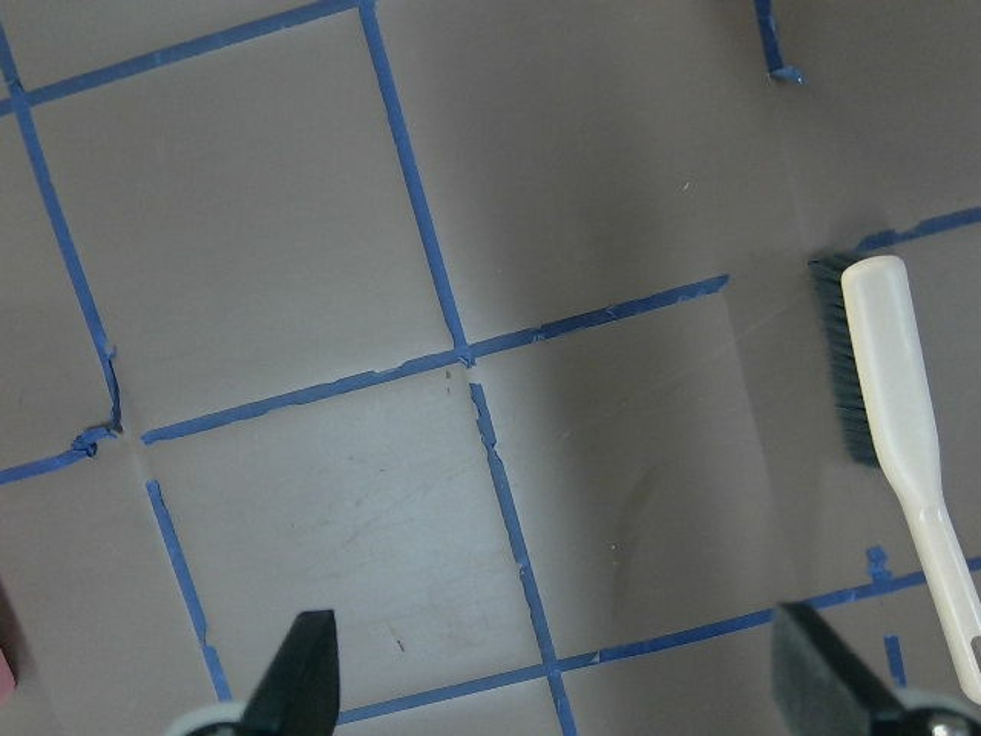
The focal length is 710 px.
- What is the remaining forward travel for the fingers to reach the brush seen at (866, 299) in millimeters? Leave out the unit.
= 272
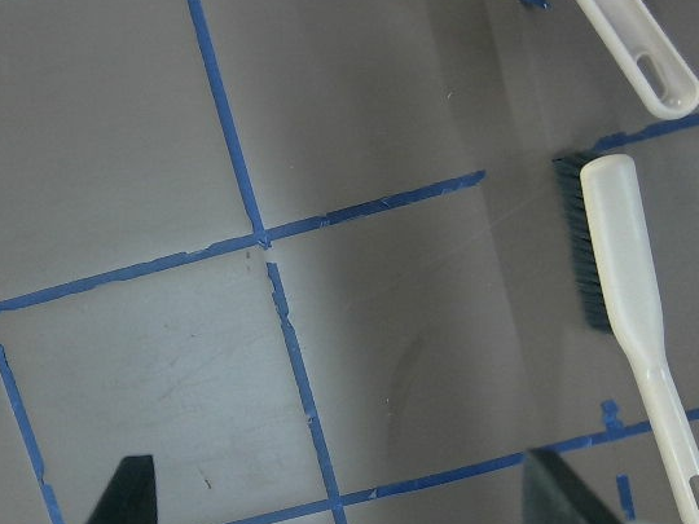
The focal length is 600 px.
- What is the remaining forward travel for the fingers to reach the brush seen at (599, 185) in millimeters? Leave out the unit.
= 270
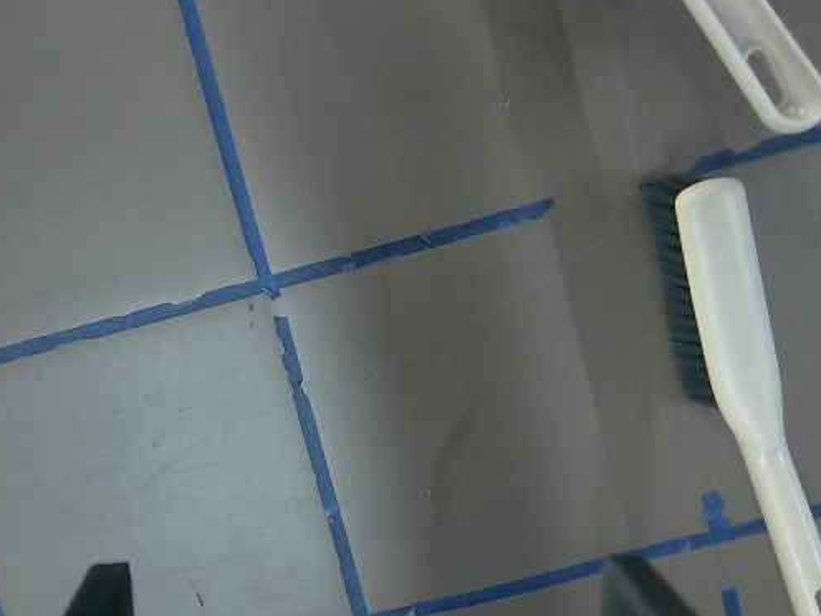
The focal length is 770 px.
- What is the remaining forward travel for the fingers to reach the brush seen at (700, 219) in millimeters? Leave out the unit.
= 271
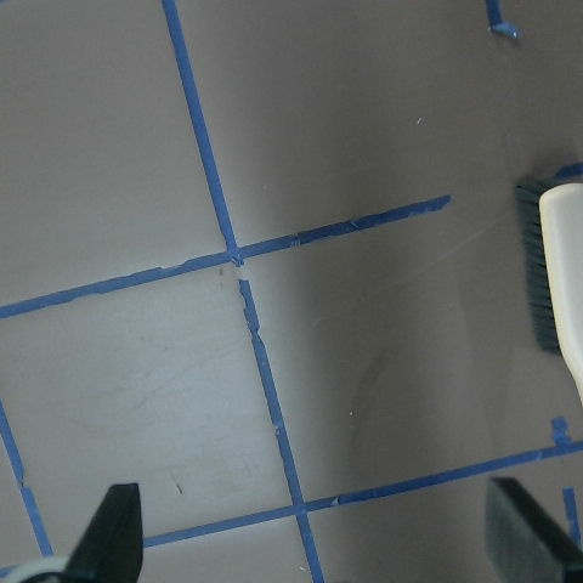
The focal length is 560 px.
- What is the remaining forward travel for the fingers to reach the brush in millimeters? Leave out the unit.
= 269
